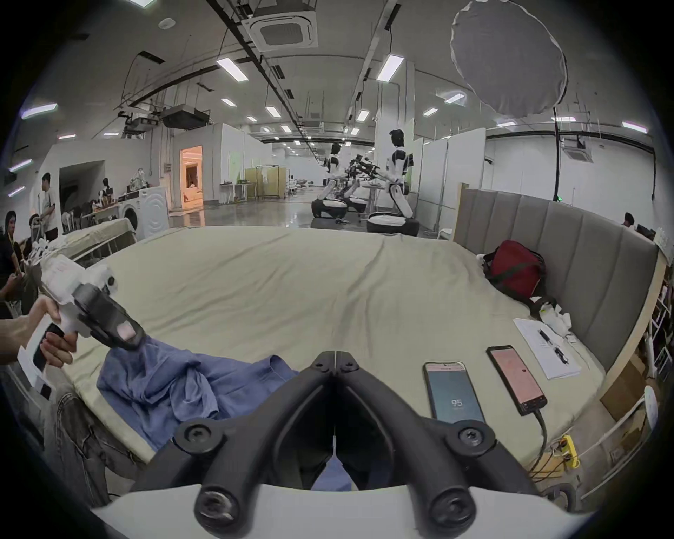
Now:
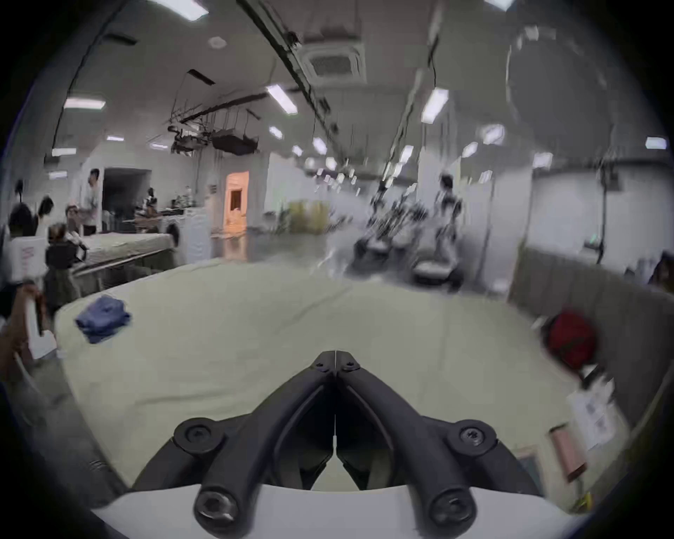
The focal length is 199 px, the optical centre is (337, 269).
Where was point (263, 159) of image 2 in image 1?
[216, 131]
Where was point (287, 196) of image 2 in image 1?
[243, 165]
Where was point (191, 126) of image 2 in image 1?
[141, 108]
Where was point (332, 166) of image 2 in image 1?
[288, 132]
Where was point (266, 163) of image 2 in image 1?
[219, 135]
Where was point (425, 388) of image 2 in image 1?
[336, 303]
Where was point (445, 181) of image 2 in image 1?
[395, 135]
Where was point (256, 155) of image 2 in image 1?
[208, 128]
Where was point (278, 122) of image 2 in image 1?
[229, 93]
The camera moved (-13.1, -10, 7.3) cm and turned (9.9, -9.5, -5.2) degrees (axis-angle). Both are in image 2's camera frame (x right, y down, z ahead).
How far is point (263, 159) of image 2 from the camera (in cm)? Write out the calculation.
Same point in image 1: (216, 131)
Lens distortion: too large to triangulate
Depth ≈ 620.7 cm
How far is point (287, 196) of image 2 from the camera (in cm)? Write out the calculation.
Same point in image 1: (243, 165)
Lens distortion: too large to triangulate
Depth ≈ 777.3 cm
